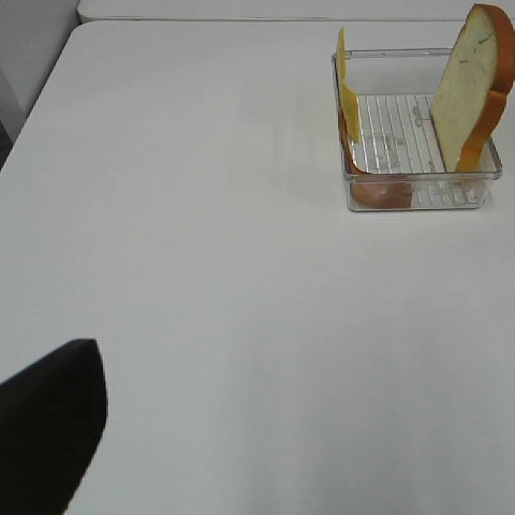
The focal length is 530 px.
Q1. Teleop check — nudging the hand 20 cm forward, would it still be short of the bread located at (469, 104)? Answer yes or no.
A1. yes

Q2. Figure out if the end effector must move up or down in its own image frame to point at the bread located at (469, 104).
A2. Go up to aim at the bread located at (469, 104).

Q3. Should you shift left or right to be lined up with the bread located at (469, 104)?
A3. Right, as far as I can tell.

